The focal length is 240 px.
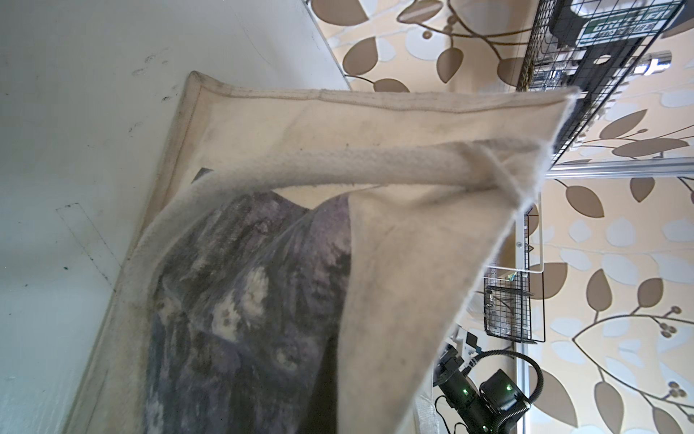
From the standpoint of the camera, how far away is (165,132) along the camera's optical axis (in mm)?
222

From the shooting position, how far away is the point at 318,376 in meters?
0.069

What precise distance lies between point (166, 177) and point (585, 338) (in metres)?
0.996

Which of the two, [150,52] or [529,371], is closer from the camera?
[150,52]

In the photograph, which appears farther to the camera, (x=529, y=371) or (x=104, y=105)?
(x=529, y=371)

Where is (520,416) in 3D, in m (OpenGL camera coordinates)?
(0.341, -0.365, -0.473)

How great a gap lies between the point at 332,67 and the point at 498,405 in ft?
2.328

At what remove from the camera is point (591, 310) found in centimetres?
67.4

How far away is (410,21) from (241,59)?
12.51 inches

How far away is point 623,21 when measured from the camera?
24.2 centimetres

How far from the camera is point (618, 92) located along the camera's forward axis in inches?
12.51

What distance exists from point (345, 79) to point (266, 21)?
260 mm

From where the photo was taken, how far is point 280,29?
354 millimetres

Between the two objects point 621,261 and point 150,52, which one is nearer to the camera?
point 150,52

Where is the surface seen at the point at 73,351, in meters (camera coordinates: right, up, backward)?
(-0.198, -0.091, -0.174)

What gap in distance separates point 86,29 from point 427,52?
50.4 cm

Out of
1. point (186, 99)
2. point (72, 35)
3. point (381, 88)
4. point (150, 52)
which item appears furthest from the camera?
point (381, 88)

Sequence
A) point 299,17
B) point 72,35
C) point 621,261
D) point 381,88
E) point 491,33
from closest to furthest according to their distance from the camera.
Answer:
point 72,35 < point 299,17 < point 491,33 < point 381,88 < point 621,261

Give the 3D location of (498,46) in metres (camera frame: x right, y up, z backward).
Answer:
(0.284, 0.297, -0.450)

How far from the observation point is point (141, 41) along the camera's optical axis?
206 mm

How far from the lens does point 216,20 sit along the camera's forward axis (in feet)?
0.872

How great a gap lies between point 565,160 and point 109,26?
1025 millimetres

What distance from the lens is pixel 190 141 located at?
0.766ft
